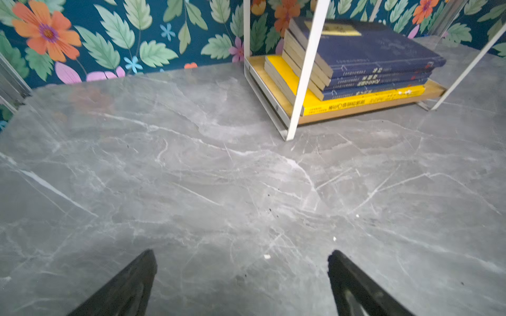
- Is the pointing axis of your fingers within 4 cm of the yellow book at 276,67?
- nope
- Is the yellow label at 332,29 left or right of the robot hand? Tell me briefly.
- From what I can see, right.
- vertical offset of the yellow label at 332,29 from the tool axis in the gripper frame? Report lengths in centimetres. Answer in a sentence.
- The gripper should go 13.4 cm up.
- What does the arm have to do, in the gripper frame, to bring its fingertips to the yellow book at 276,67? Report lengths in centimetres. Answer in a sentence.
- It's 5.1 cm right, 8.3 cm up and 25.1 cm forward.
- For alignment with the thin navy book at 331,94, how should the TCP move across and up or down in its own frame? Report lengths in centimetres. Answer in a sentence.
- It's 11.5 cm right and 5.3 cm up.
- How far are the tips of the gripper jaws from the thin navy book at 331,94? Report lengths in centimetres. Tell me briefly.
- Close to 22.2 cm.
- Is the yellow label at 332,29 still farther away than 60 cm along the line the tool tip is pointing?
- nope
